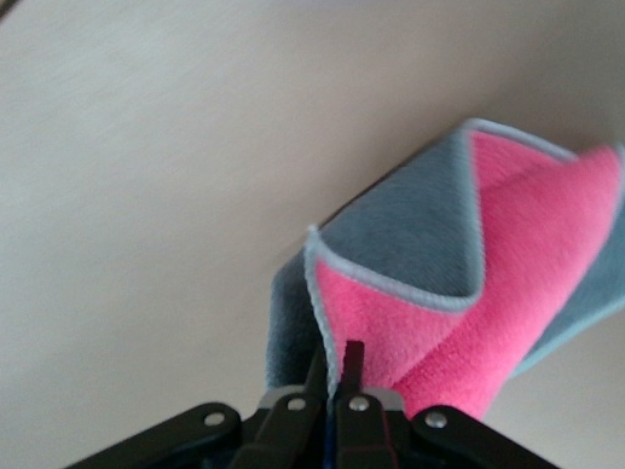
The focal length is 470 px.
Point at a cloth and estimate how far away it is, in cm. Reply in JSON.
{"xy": [503, 239], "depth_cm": 19.0}
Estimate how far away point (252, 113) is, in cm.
19.2
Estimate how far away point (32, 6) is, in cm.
17.1
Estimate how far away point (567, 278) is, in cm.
19.3
